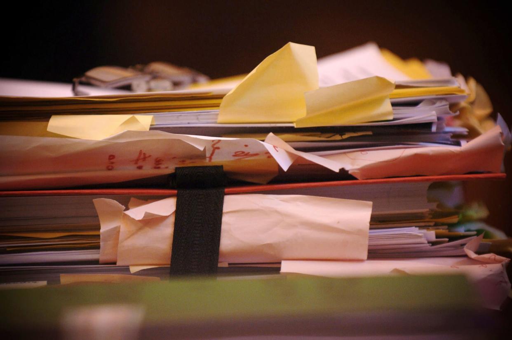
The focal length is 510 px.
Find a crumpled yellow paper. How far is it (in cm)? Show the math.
Position in the image: (243, 229)
Edge pixels: (102, 233), (368, 227)
Size in pixels = sqrt((368 - 102)**2 + (233 - 227)**2) = 266 px
Real size ~ 15.3 cm
Distance from the camera = focal length * real size / size in pixels = 510 * 15.3 / 266 = 29.3 cm
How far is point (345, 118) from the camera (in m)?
0.314
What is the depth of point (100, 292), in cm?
22.0
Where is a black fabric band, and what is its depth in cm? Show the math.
Position in the image: (198, 220)
Edge pixels: (192, 274), (203, 167)
Size in pixels = sqrt((203 - 192)**2 + (274 - 167)**2) = 108 px
Real size ~ 6.2 cm
Distance from the camera = focal length * real size / size in pixels = 510 * 6.2 / 108 = 29.3 cm
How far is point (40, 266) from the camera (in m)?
0.298
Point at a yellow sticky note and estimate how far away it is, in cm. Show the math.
Position in the image: (97, 125)
Edge pixels: (48, 128), (153, 123)
Size in pixels = sqrt((153 - 48)**2 + (128 - 123)**2) = 105 px
Real size ~ 6.4 cm
Distance from the camera = focal length * real size / size in pixels = 510 * 6.4 / 105 = 31.1 cm
